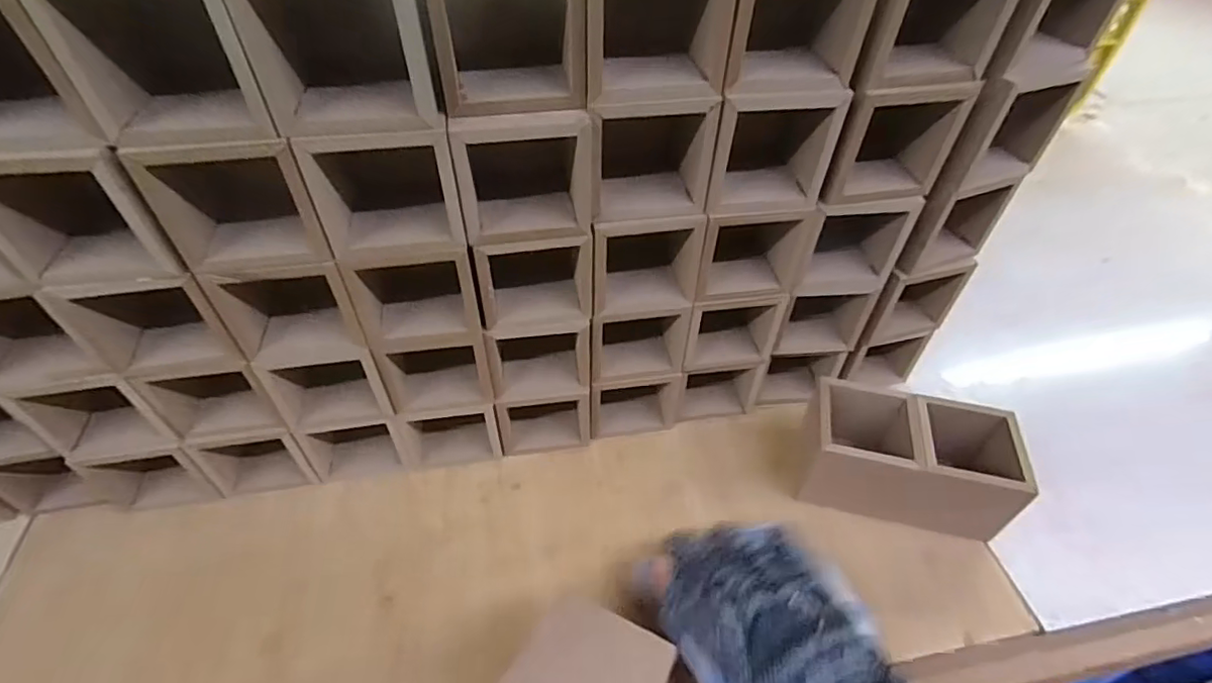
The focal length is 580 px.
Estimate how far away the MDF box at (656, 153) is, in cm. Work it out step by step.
Endpoints: (592, 157), (712, 157)
Actual span ≈ 6.1 cm
Apparent span = 712 - 592 = 120 px
Depth = focal length × actual span / apparent span = 580 × 6.1 / 120 = 29.5 cm
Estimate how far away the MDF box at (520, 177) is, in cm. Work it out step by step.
Endpoints: (455, 177), (591, 177)
Actual span ≈ 6.7 cm
Apparent span = 591 - 455 = 136 px
Depth = focal length × actual span / apparent span = 580 × 6.7 / 136 = 28.6 cm
